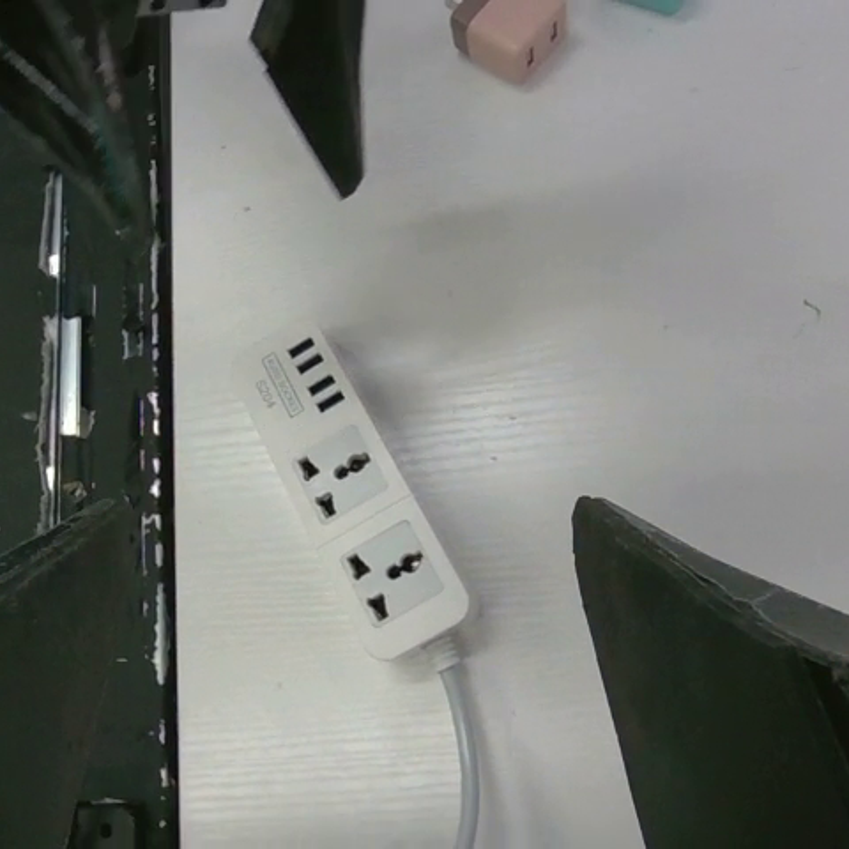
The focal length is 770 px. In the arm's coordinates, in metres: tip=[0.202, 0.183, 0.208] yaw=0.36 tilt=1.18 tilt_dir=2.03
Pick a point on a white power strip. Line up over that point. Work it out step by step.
White power strip: at (384, 558)
Where the gripper would land: (459, 584)
Gap right in the image ≈ -0.030 m
Gap up in the image ≈ 0.010 m
Image right, in the arm's axes = (cos(yaw), sin(yaw)) = (cos(0.36), sin(0.36)) = (0.936, 0.352)
Image up, in the arm's axes = (-sin(yaw), cos(yaw)) = (-0.352, 0.936)
Move = gap right × image right + gap up × image up = -0.030 × (0.936, 0.352) + 0.010 × (-0.352, 0.936) = (-0.032, -0.001) m
Goal = tip + move = (0.202, 0.183) + (-0.032, -0.001) = (0.170, 0.182) m
Distance to move = √((-0.032)² + (-0.001)²) = 0.032 m
Lined up before the move (within 0.02 m)? 0.032 ≥ 0.02, so no
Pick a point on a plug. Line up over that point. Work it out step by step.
Plug: at (519, 34)
Where the gripper would land: (459, 584)
Gap right in the image ≈ 0.040 m
Gap up in the image ≈ 0.269 m
Image right, in the arm's axes = (cos(yaw), sin(yaw)) = (cos(0.36), sin(0.36)) = (0.936, 0.352)
Image up, in the arm's axes = (-sin(yaw), cos(yaw)) = (-0.352, 0.936)
Move = gap right × image right + gap up × image up = 0.040 × (0.936, 0.352) + 0.269 × (-0.352, 0.936) = (-0.057, 0.266) m
Goal = tip + move = (0.202, 0.183) + (-0.057, 0.266) = (0.145, 0.449) m
Distance to move = √((-0.057)² + 0.266²) = 0.272 m
Lined up before the move (within 0.02 m)? 0.272 ≥ 0.02, so no
